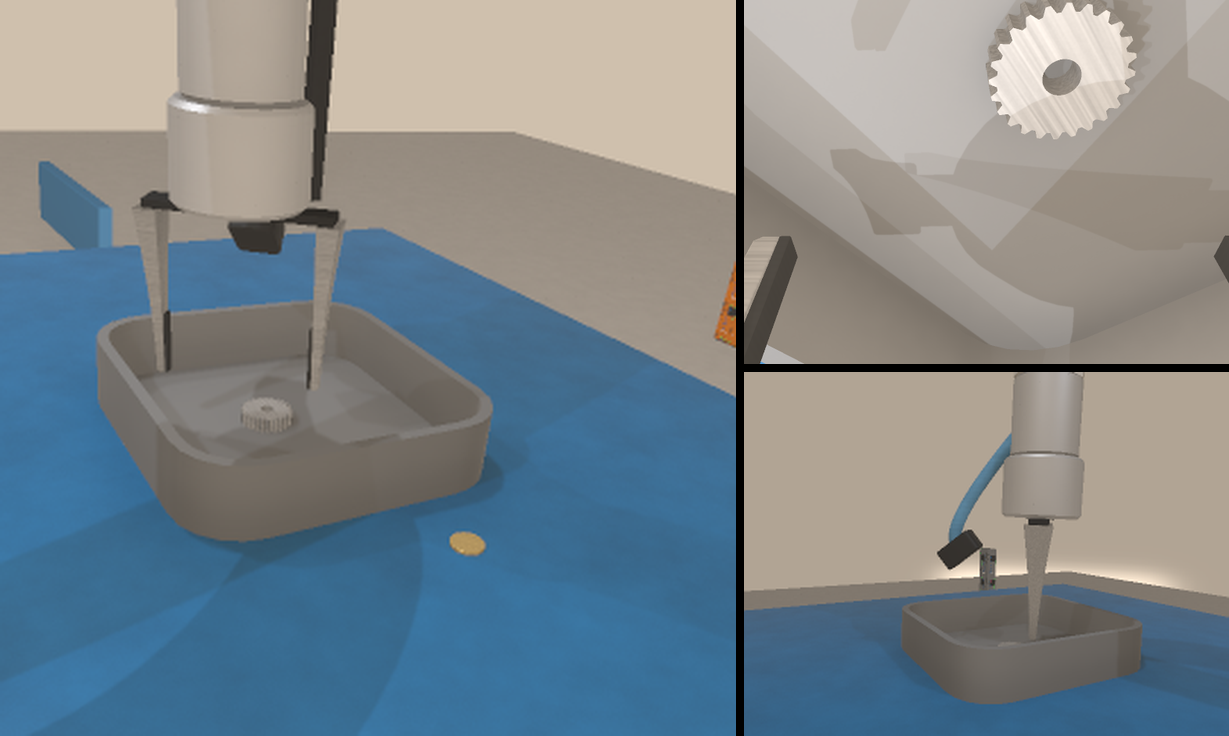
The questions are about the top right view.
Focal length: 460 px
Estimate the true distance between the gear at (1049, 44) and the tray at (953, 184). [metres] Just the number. 0.053
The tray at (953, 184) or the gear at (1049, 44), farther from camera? tray
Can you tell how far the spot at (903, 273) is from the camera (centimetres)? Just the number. 16.1
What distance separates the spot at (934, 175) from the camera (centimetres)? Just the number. 13.5
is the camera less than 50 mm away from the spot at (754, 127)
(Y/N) N
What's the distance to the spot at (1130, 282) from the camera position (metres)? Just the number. 0.174
